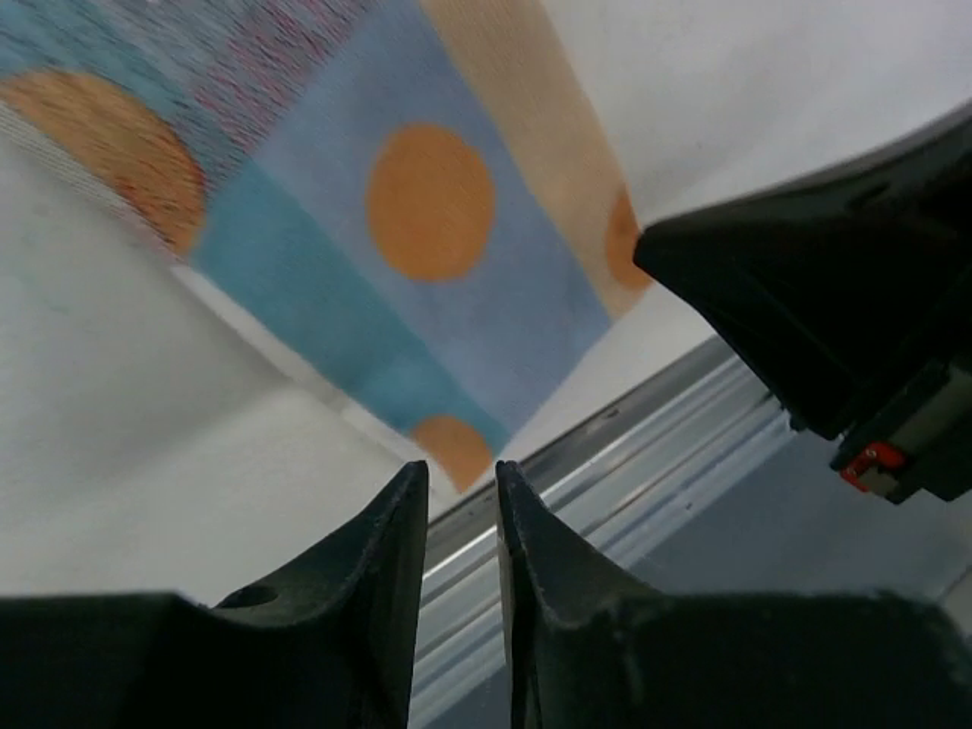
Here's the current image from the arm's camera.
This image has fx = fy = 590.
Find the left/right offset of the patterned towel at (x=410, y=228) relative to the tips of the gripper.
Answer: left by 0.7in
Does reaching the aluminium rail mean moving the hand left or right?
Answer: right
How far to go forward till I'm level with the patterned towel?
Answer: 3.1in
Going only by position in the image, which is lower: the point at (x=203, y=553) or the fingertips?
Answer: the point at (x=203, y=553)
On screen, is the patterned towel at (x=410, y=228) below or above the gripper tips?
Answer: above
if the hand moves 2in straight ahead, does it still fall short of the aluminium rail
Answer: yes
